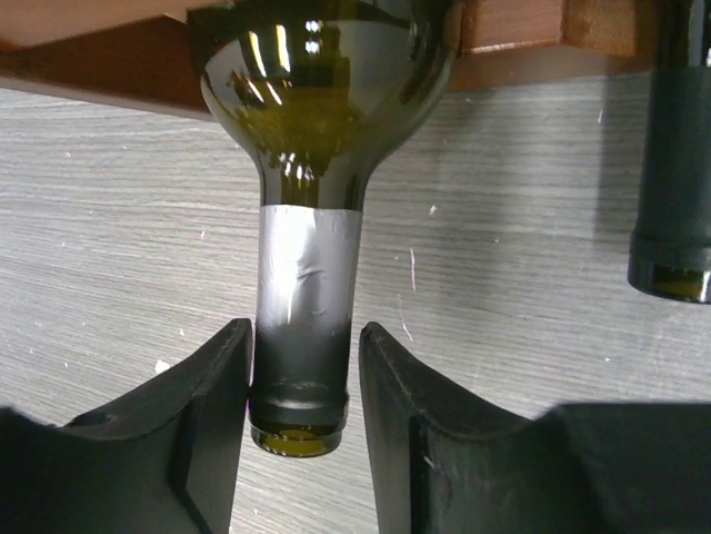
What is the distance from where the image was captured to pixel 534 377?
0.186 metres

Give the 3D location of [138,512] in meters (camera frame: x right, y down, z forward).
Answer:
(-0.027, 0.031, 0.057)

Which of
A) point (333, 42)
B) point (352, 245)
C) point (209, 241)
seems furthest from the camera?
point (209, 241)

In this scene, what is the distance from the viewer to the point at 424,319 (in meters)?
0.198

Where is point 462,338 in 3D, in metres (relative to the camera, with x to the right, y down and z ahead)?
(0.042, 0.028, 0.194)

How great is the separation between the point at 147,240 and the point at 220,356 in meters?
0.163

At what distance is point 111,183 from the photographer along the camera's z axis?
9.83 inches

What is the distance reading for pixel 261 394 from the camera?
125 mm

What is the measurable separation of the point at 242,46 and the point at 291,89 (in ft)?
0.047

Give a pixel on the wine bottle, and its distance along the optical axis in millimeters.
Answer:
[326, 88], 106 millimeters

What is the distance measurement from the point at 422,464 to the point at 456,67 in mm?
123

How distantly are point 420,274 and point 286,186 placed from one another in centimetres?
9.2

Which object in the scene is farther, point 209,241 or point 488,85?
point 209,241

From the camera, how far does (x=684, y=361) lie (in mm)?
168

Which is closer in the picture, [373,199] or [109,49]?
[109,49]

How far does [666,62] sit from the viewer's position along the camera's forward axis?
4.86 inches

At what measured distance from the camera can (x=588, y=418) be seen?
0.035 m

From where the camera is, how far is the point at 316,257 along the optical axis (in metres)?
0.121
